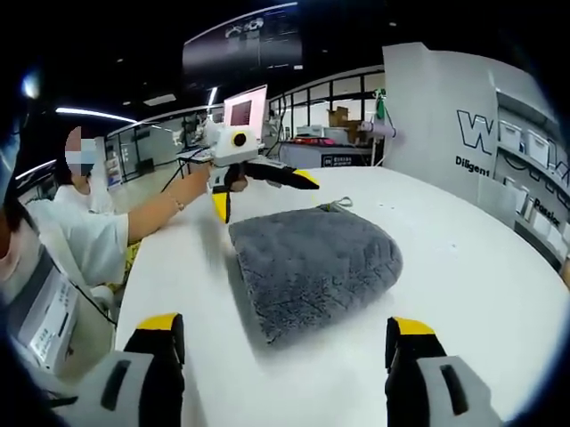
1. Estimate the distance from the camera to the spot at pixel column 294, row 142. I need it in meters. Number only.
2.45
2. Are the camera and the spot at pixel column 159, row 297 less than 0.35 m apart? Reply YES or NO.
YES
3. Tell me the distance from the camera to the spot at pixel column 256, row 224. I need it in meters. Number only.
0.25
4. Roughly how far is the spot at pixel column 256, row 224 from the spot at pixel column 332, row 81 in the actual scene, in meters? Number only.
4.83
